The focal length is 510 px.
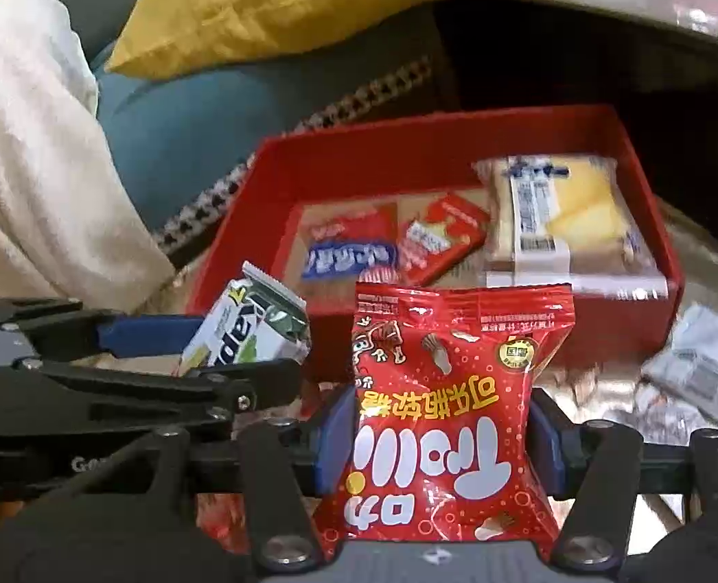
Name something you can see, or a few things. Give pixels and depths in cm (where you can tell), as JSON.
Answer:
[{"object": "clear-wrapped cake slice", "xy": [559, 213]}, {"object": "red box", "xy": [640, 188], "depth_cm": 27.0}, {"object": "gummy bag", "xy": [443, 407], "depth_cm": 13.2}]

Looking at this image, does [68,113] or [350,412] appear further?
[68,113]

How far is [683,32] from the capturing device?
0.723 ft

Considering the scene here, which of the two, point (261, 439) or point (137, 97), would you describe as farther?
point (137, 97)

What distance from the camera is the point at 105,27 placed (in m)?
0.726

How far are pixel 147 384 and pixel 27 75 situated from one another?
35.0cm

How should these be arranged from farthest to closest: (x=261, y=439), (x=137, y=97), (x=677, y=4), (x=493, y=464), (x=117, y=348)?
1. (x=137, y=97)
2. (x=677, y=4)
3. (x=117, y=348)
4. (x=493, y=464)
5. (x=261, y=439)

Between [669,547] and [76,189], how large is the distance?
43.3 cm

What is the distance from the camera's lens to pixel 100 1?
2.337 feet

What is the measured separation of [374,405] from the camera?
0.140 meters

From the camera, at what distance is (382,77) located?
45.6 centimetres

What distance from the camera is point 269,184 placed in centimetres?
40.9

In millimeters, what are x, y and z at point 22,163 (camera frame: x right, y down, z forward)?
(-268, -96, 329)

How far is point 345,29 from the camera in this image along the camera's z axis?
364 mm

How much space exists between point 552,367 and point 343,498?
0.202 metres

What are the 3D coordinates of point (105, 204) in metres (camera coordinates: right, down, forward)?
(-0.208, -0.068, 0.375)

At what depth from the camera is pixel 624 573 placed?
0.050m

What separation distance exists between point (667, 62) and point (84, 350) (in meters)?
0.354
